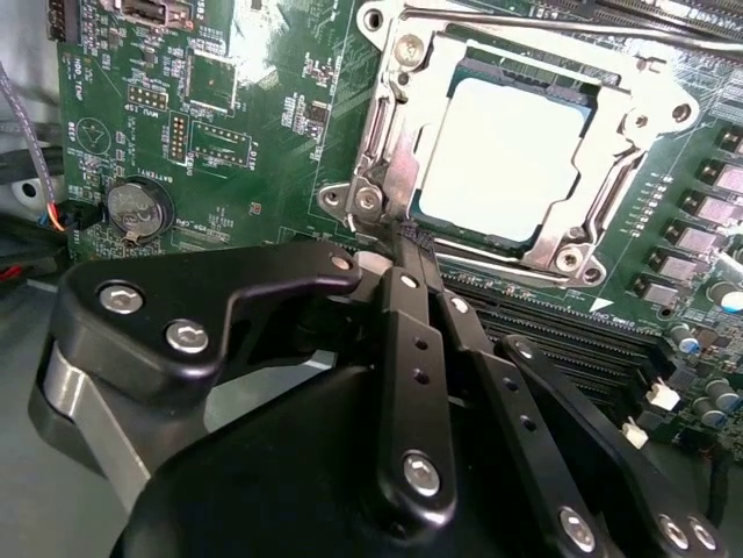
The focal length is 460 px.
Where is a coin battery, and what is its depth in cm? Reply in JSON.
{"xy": [137, 208], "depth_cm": 16.0}
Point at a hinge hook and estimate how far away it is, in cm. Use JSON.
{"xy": [369, 201], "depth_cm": 15.1}
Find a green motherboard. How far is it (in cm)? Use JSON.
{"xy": [233, 129], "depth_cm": 15.0}
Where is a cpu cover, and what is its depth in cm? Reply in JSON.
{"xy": [401, 111], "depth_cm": 13.6}
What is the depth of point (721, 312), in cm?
16.1
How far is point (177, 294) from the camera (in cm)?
8.1
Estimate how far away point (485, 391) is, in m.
0.092
